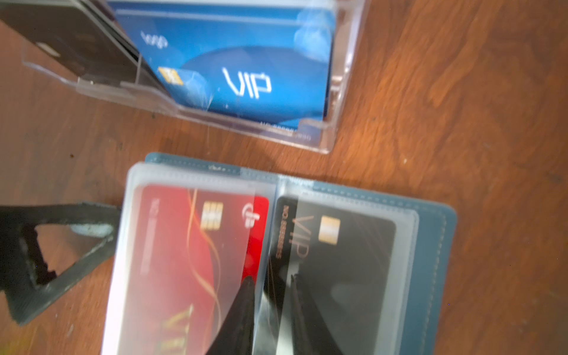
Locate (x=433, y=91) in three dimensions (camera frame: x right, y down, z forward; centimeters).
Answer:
(7.4, -3.5, 9.1)

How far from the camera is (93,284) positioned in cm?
14.9

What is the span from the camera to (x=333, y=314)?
86mm

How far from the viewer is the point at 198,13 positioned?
0.214 ft

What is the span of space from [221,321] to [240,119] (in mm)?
94

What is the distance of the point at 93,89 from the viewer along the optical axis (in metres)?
0.151

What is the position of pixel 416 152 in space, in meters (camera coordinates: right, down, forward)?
(0.067, -0.009, 0.092)

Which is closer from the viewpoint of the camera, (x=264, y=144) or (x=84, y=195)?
(x=264, y=144)

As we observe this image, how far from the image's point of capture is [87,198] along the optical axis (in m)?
0.153

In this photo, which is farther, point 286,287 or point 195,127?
point 195,127

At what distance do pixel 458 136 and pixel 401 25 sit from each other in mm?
56

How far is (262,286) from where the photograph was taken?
0.312ft

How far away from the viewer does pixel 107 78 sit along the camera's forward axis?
0.433ft

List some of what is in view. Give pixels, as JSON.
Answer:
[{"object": "red credit card", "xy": [190, 245]}, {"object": "black credit card", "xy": [353, 261]}]

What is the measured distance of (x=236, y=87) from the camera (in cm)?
8.7

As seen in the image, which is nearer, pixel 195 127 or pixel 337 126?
pixel 337 126

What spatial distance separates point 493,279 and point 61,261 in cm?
27.4

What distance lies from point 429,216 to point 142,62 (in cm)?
15.0
